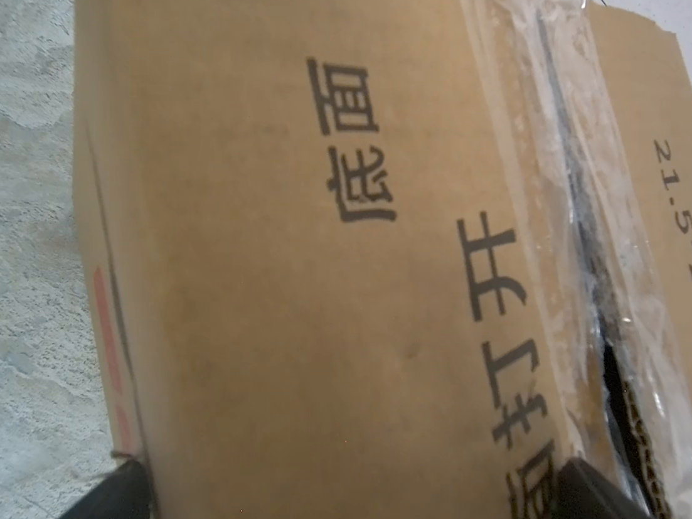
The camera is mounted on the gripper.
Does the surface at <388, 119> lie farther from the camera than the surface at <647, 304>?
No

Is the surface at <440, 366> in front of the surface at <70, 494>, as seen from the camera?
Yes

What's the range from the camera to the surface at <6, 31>? Answer in cm.
19.8 cm

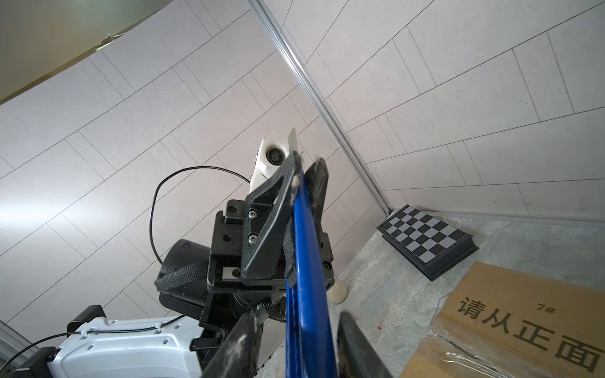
Does the surface at <190, 330> lie farther from the camera than the surface at <61, 127>?
No

Is the surface at <42, 161> in front of the surface at <394, 363>, as seen from the camera?
No

What's the range from the camera to the surface at <400, 115>? Answer in cm.
56.1 cm

